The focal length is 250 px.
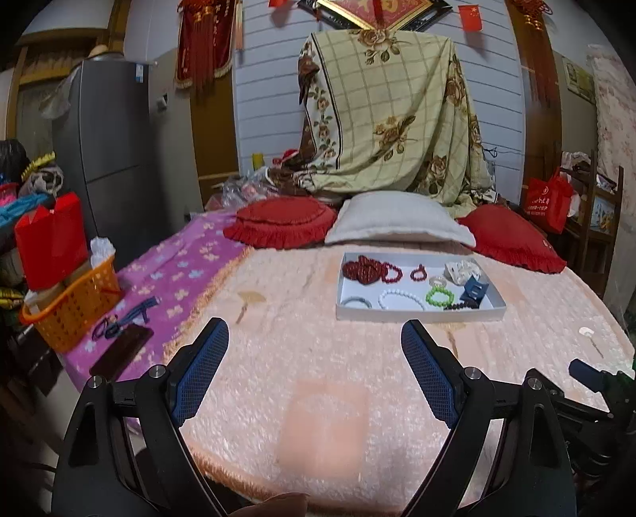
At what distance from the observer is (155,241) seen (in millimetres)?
1437

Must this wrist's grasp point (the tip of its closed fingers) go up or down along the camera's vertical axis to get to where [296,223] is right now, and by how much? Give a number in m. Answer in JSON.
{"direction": "up", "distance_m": 0.139}

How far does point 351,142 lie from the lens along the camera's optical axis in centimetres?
110.6

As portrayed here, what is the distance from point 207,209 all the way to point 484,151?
1.536 m

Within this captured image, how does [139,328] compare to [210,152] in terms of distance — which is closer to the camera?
[139,328]

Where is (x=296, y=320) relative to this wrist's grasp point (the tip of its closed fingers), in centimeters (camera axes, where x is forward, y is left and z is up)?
(29.7, 3.2, -7.2)

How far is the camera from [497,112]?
0.909 m

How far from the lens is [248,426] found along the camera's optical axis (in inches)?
9.59

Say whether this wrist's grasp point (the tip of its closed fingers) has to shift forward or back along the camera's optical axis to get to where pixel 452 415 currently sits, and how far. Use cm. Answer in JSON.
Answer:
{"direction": "back", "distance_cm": 7.3}

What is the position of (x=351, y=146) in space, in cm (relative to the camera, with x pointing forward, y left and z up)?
(111.1, -18.0, 56.2)

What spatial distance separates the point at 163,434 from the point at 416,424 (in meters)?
0.296

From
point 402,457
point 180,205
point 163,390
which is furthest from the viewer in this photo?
point 180,205

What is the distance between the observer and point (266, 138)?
129.7 centimetres

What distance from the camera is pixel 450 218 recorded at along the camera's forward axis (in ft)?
2.022

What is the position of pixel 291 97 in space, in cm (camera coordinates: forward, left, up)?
(115.5, 13.2, 91.7)

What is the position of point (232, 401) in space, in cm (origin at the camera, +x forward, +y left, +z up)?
(27.7, 11.0, -18.9)

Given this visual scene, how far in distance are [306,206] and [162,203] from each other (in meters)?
1.334

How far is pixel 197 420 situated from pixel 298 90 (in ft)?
4.773

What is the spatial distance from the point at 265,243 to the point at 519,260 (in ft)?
2.464

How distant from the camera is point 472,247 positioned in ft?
1.861

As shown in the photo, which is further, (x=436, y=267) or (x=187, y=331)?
(x=436, y=267)

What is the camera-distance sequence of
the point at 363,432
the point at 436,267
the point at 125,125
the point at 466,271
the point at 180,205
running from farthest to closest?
the point at 180,205, the point at 125,125, the point at 436,267, the point at 466,271, the point at 363,432

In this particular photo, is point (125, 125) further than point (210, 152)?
No

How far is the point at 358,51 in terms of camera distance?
86.7 centimetres

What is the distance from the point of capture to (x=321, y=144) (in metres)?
1.158

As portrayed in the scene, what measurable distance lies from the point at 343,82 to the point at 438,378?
128.3 centimetres

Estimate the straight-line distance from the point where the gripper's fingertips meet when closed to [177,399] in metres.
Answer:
0.084
